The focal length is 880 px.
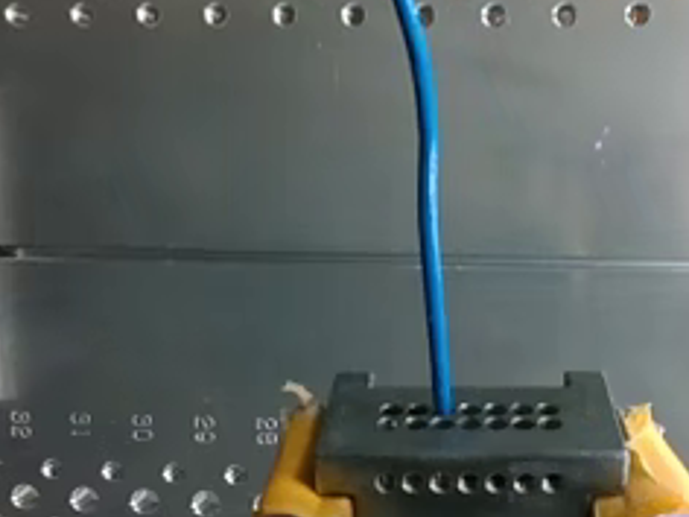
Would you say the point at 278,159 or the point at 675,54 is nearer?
the point at 675,54

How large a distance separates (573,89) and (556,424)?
0.150 meters

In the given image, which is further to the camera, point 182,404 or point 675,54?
point 182,404

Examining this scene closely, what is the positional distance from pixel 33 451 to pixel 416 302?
0.134 metres

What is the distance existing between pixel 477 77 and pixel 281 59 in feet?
0.187

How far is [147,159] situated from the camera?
0.275m

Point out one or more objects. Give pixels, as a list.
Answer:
- blue cable (427,191)

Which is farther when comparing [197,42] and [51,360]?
[51,360]

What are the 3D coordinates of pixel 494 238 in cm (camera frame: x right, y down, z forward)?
(4.4, -0.6, 25.8)

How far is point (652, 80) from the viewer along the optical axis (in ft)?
0.800

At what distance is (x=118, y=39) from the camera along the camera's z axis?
27.2 cm

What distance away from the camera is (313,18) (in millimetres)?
260

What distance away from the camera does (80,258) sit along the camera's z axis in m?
0.283

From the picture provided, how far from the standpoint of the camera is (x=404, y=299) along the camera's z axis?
0.266 meters

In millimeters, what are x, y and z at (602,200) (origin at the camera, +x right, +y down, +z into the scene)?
(75, -17, 251)

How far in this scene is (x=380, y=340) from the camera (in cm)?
26.9

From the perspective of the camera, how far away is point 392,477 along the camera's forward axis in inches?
4.67

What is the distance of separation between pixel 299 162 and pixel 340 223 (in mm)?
22
